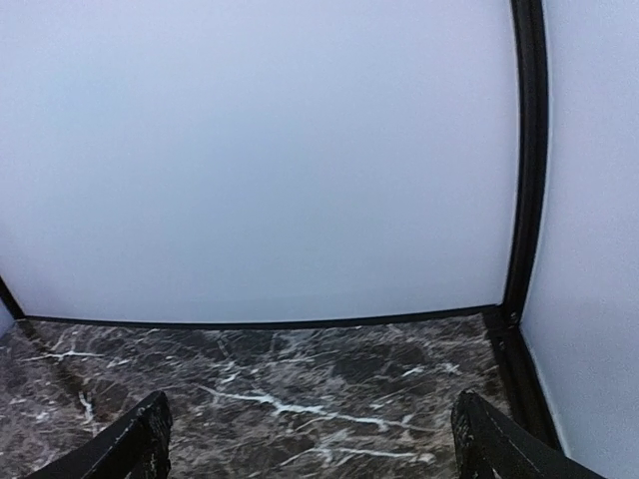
In terms of distance to the camera, between point (63,179) and point (505,107) the larger belongs to point (63,179).
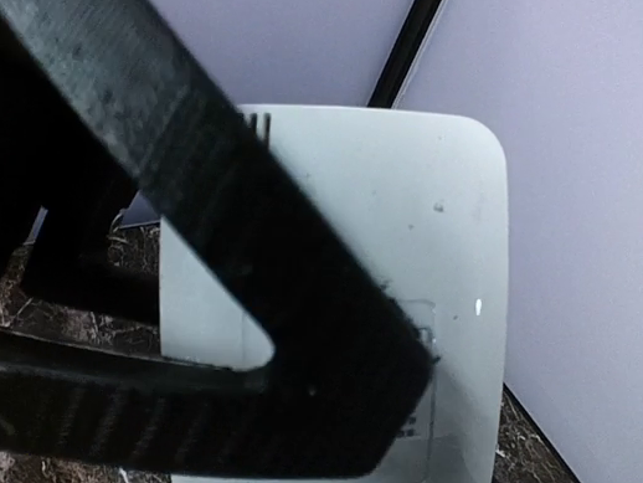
In terms of distance to the camera, between point (492,291) and point (559,194) the larger belongs to point (559,194).
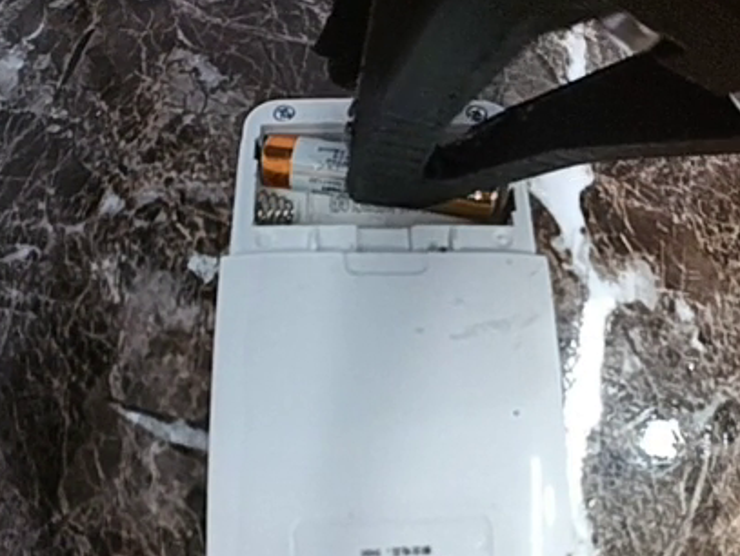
In terms of distance to the camera, between point (350,344) and point (704,331) the larger belongs to point (704,331).
